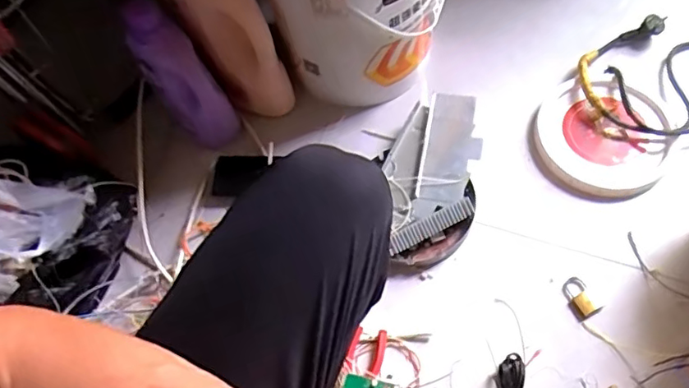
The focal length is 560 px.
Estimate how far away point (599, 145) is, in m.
0.92
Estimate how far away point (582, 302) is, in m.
0.81
